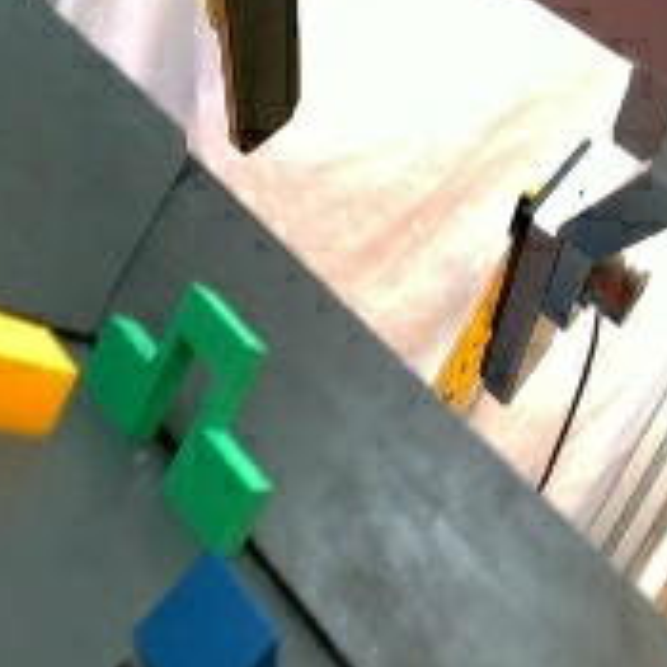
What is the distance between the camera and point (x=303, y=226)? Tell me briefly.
Judging by eye, point (x=303, y=226) is 66.6 centimetres from the camera.

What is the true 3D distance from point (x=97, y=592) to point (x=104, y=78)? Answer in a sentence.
Point (x=104, y=78) lies at a distance from point (x=97, y=592) of about 38.3 centimetres.

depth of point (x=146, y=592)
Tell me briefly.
The distance from the camera to point (x=146, y=592) is 31.9 centimetres.

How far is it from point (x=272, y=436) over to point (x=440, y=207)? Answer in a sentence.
The vector from point (x=272, y=436) to point (x=440, y=207) has a length of 27.2 centimetres.

